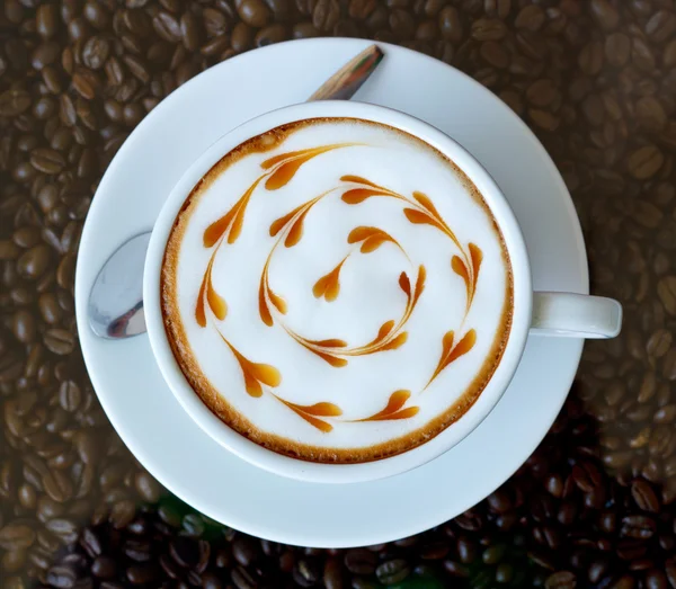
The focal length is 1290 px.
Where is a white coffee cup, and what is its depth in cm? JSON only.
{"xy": [525, 301], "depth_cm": 35.1}
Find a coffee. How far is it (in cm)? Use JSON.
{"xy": [337, 291], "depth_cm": 36.0}
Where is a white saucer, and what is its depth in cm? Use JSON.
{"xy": [197, 449], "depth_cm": 39.9}
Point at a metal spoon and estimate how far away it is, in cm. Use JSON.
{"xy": [131, 255], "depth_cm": 39.4}
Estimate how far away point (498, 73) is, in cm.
45.1
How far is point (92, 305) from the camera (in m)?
0.391
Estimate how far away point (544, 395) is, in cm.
39.9
